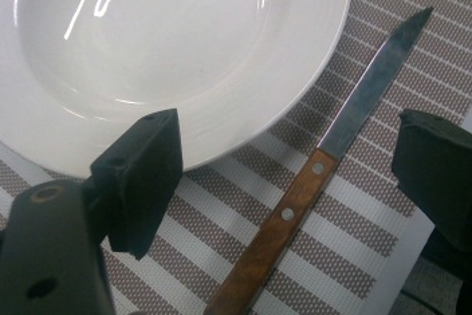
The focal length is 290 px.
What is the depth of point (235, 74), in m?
0.162
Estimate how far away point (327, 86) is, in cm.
16.5
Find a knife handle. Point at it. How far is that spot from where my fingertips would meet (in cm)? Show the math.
Where the fingertips would meet: at (282, 141), depth ≈ 10.8 cm
Knife handle: at (228, 302), depth ≈ 13.2 cm
Ahead = object depth − fingertip depth = 13.2 − 10.8 = 2.4 cm
Right of the fingertips ≈ -2.3 cm
Down from the fingertips ≈ 7.2 cm
Straight-line distance = √(ahead² + right² + down²) = √(2.4² + (-2.3)² + 7.2²) = 7.9 cm
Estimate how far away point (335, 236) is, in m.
0.146
